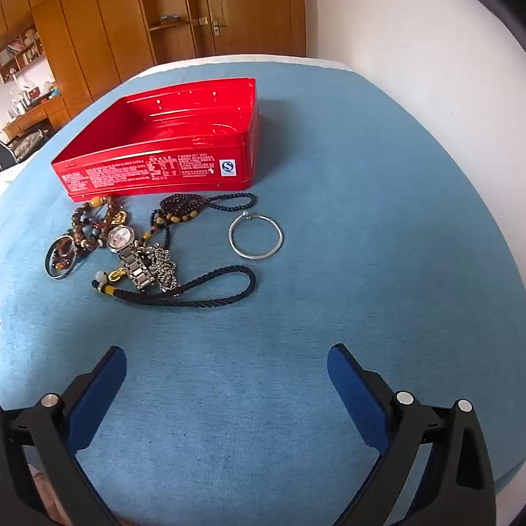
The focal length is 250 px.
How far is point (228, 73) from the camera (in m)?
0.566
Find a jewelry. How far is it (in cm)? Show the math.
Pixel: (246, 216)
Edge pixels: (228, 230), (282, 243)
Span in pixels = √((282 − 228)² + (243 − 230)²) = 56 px
Real span ≈ 4.8 cm
Distance from the camera = focal length × real span ÷ span in pixels = 250 × 4.8 ÷ 56 = 21.4 cm
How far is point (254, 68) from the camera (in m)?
0.604
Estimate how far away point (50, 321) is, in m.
0.184
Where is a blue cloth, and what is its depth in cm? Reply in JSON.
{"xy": [228, 422], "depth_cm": 13.4}
